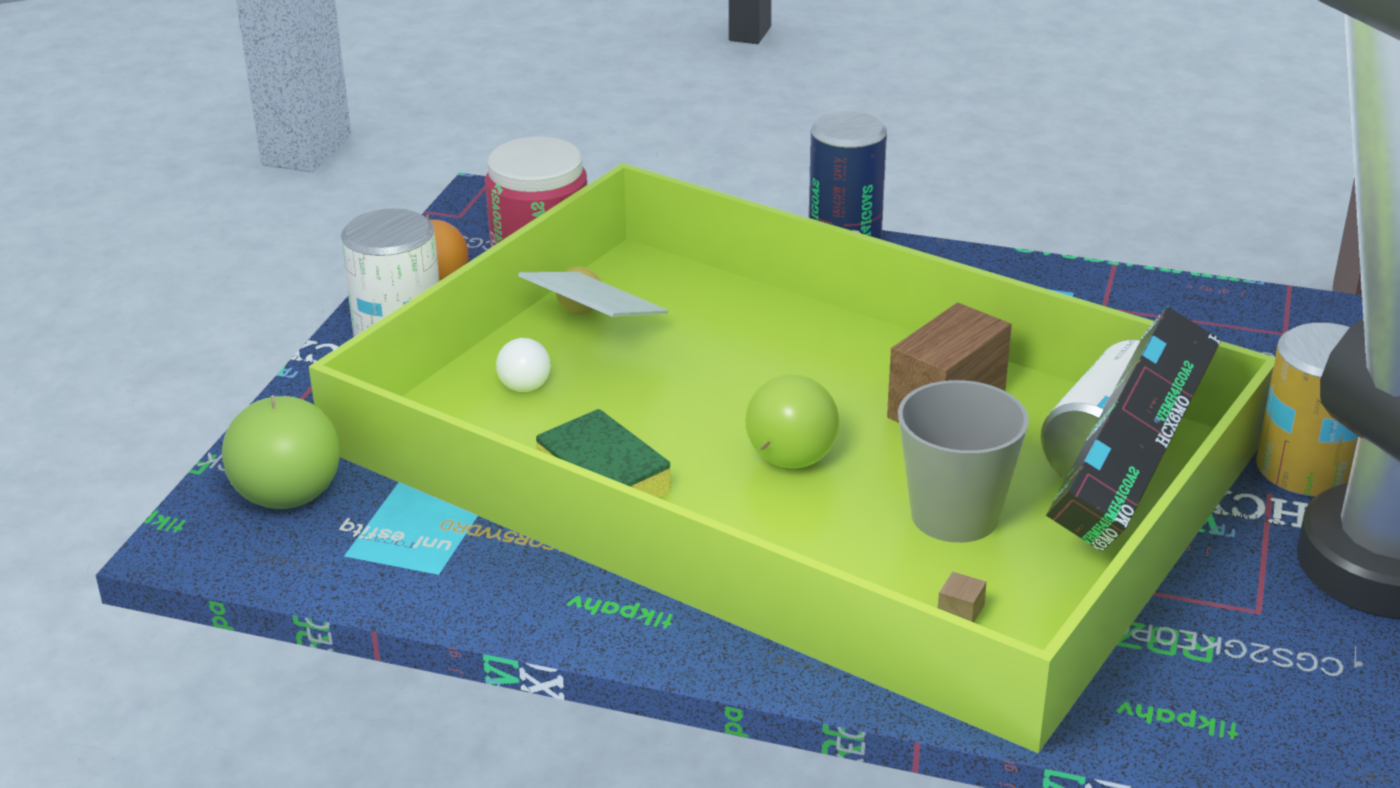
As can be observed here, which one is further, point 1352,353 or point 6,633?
point 6,633

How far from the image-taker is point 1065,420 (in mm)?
1364

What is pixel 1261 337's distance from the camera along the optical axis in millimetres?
1569

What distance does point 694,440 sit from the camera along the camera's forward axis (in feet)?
4.748

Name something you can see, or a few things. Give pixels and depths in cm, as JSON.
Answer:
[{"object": "can", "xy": [387, 262], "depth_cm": 148.8}, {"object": "sponge", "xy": [608, 452], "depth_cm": 138.5}]

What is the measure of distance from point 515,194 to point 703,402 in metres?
0.275

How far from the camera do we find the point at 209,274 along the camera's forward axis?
3.394 metres

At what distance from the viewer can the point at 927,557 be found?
1325mm

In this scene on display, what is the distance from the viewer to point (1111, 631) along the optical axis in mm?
1229

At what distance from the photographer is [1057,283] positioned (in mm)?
1646

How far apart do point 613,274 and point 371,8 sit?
296.7 centimetres

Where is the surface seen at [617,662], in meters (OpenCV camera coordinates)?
(-0.054, 0.176, 1.241)

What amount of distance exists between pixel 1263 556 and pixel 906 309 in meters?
0.378

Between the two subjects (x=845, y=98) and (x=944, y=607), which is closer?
(x=944, y=607)

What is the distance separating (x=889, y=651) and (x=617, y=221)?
618 millimetres

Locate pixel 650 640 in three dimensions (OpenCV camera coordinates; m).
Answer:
(-0.033, 0.164, 1.259)

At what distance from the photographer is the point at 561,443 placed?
1.395m

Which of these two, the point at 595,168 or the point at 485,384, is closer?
the point at 485,384
